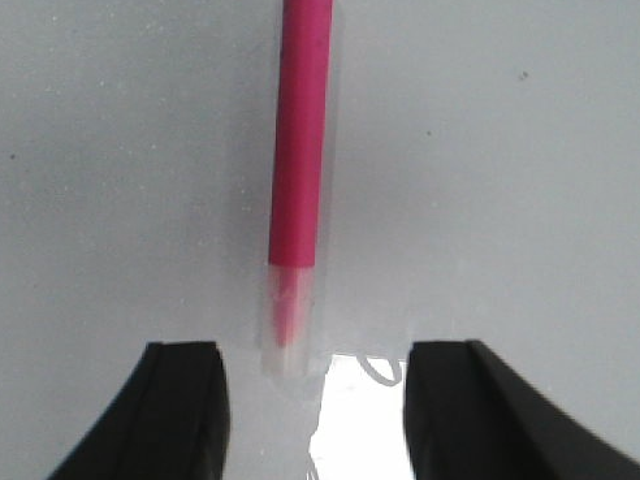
camera to point (83, 280) distance pls -> About 212 mm.
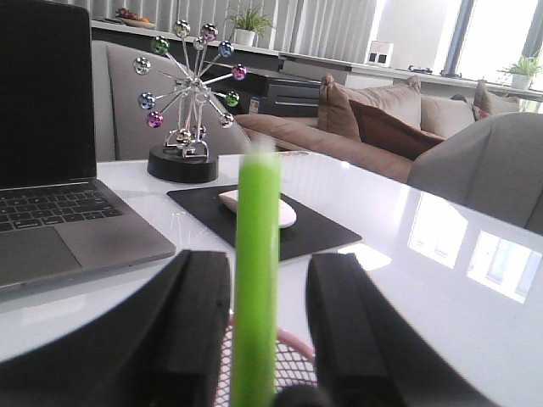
camera to point (332, 136) distance pls -> About 1454 mm.
